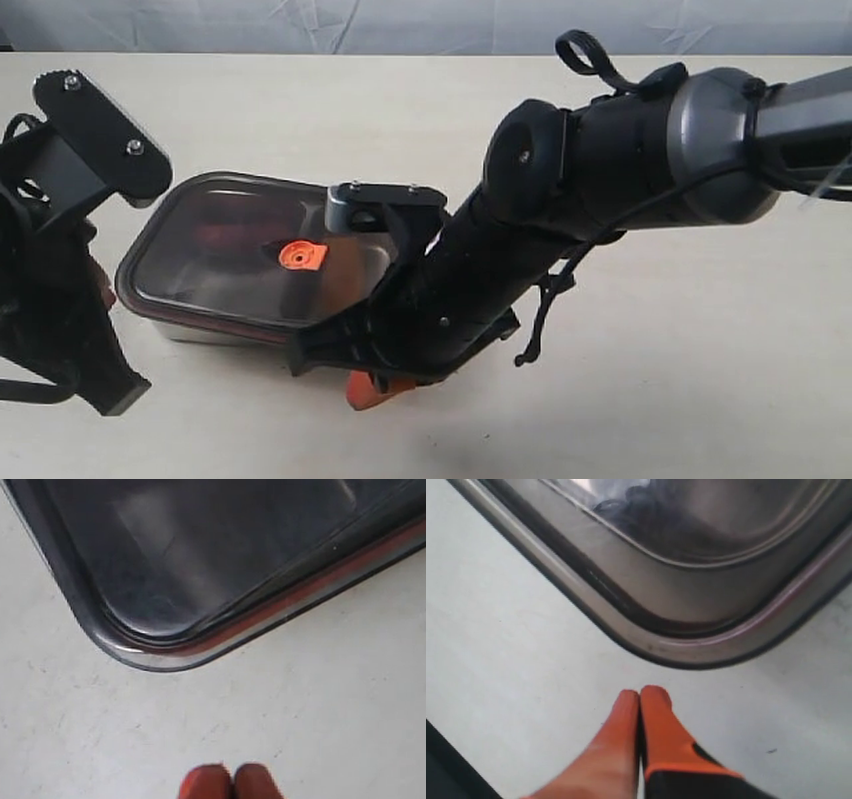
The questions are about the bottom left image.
What is the distance between the camera and the lid @ <146, 641> (centimeters)?
22.6 cm
Is the spot at pixel <112, 597> farther from the camera than the spot at pixel <224, 721>?
No
depth from camera for the spot at pixel <79, 617>
Use centimeters.
23.6 cm
what is distance of the spot at pixel <347, 620> to the camera
Use centimeters.
26.2 cm
The spot at pixel <311, 753> is how far from the camera (centimeters)?
26.6 cm
dist the lid @ <146, 641> to the spot at pixel <224, 721> (centimeters)?
7.6 cm
